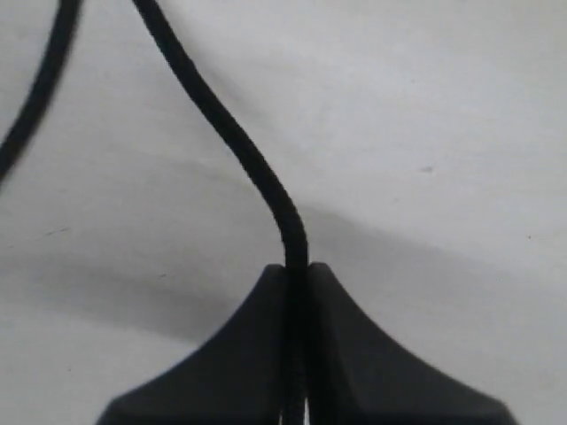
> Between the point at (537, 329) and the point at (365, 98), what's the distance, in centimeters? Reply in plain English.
The real-world distance between the point at (537, 329) and the point at (365, 98) is approximately 13.4 centimetres.
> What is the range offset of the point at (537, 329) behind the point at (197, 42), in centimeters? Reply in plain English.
Relative to the point at (197, 42), the point at (537, 329) is further back by 4.2 centimetres.
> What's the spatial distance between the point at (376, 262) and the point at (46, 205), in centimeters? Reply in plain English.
The 3D distance between the point at (376, 262) and the point at (46, 205) comes to 13.2 centimetres.
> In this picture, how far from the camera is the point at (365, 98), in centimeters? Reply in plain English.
In camera coordinates, the point at (365, 98) has a depth of 17.3 centimetres.
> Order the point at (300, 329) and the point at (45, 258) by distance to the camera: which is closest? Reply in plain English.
In the comparison between the point at (300, 329) and the point at (45, 258), the closer to the camera is the point at (300, 329).
